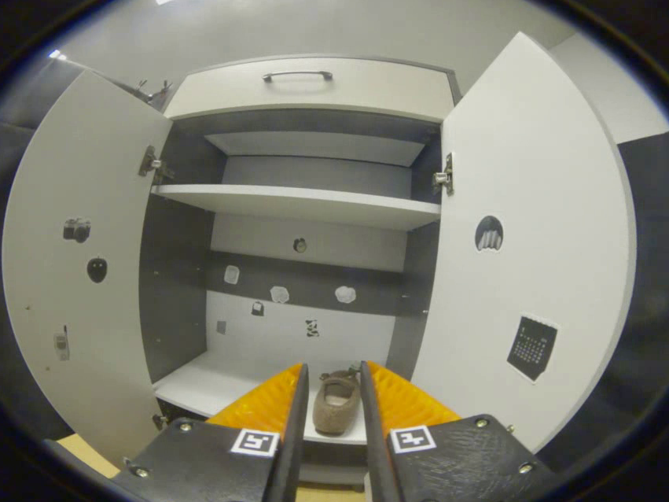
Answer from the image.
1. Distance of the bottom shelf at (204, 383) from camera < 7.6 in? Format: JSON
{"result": false}
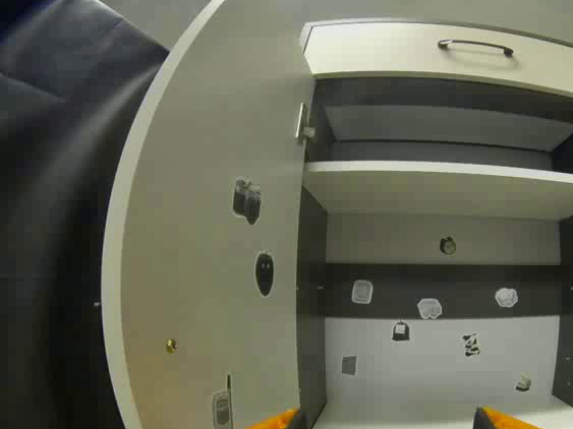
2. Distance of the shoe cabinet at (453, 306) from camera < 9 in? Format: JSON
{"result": false}
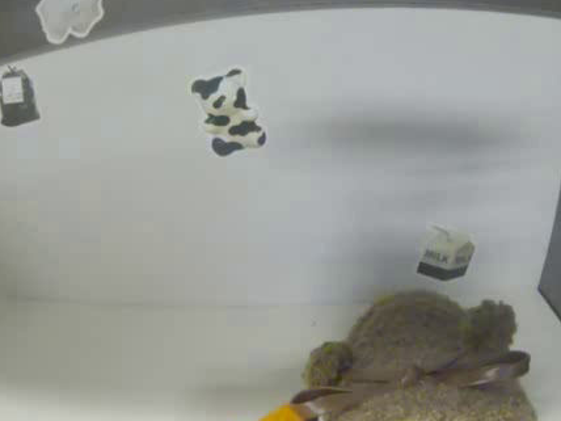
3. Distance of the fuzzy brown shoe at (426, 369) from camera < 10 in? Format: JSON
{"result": true}
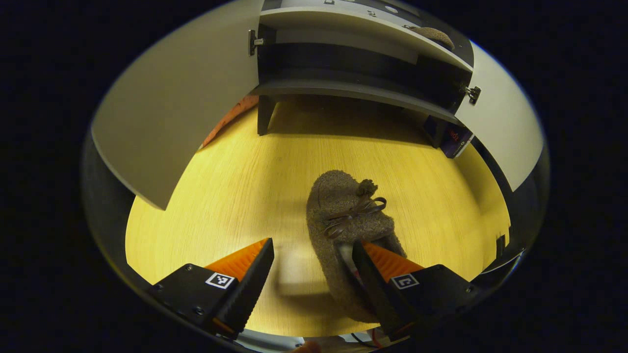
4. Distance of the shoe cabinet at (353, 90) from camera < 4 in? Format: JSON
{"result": false}
